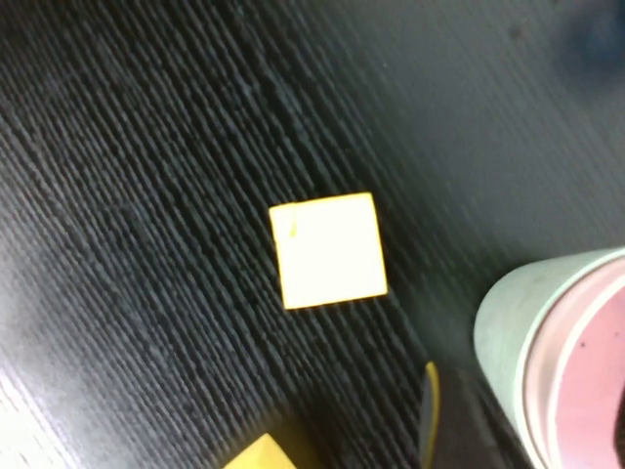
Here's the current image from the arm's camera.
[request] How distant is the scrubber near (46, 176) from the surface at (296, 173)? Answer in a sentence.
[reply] No scrubber in view, so I can't say.
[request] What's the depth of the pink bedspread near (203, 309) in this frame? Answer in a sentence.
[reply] No pink bedspread in view, so I can't say.
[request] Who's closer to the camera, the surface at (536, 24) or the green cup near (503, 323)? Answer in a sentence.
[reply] The green cup near (503, 323) is the nearer one.
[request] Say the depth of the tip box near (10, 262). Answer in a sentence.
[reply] There isn't a tip box in this view.
